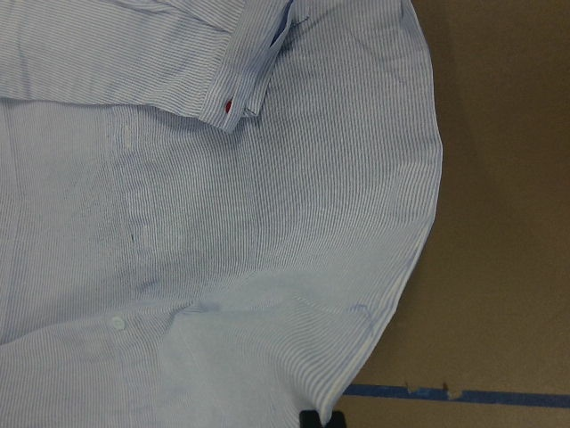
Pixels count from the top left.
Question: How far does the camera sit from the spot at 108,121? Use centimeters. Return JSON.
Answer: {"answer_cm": 38.4}

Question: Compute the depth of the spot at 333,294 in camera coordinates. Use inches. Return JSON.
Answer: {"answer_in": 10.0}

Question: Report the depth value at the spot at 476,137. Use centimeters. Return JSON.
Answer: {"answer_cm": 28.9}

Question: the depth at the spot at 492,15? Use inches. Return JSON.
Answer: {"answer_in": 10.9}

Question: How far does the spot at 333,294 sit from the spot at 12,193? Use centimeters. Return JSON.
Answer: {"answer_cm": 37.2}

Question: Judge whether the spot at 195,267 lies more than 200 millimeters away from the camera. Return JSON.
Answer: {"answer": true}

